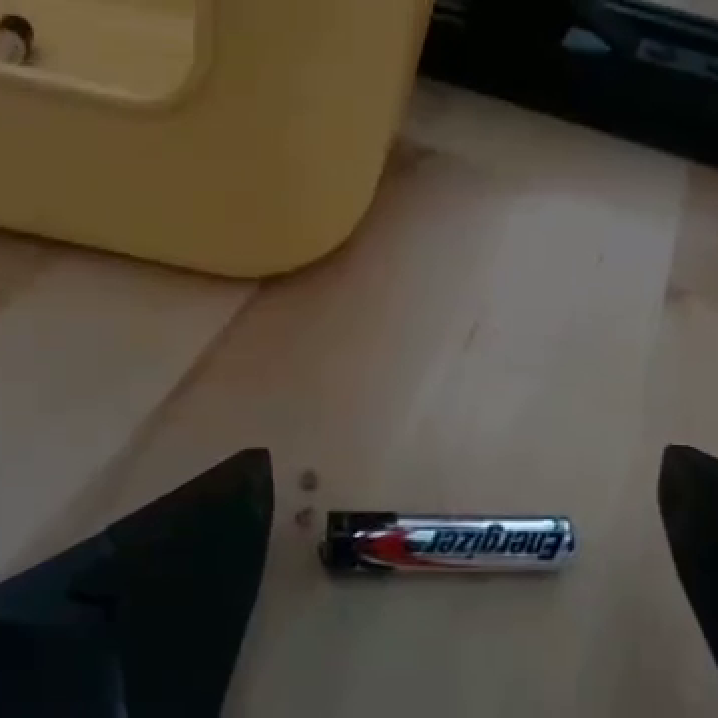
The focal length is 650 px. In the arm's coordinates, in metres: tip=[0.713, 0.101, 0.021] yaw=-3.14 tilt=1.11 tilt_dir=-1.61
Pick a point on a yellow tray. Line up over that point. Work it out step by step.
Yellow tray: pixel (146, 138)
Going straight down, the gripper lands at: (441, 510)
Offset right in the picture ≈ -0.059 m
Offset up in the picture ≈ 0.051 m
Picture right, in the arm's axes = (cos(yaw), sin(yaw)) = (cos(-3.14), sin(-3.14)) = (-1.000, -0.002)
Picture up, in the arm's axes = (-sin(yaw), cos(yaw)) = (0.002, -1.000)
Move = offset right × picture right + offset up × picture up = -0.059 × (-1.000, -0.002) + 0.051 × (0.002, -1.000) = (0.059, -0.051) m
Target = tip + move = (0.713, 0.101) + (0.059, -0.051) = (0.772, 0.050) m
Distance to move = √(0.059² + (-0.051)²) = 0.078 m
Lined up to begin with (within 0.02 m)? 0.078 ≥ 0.02, so no
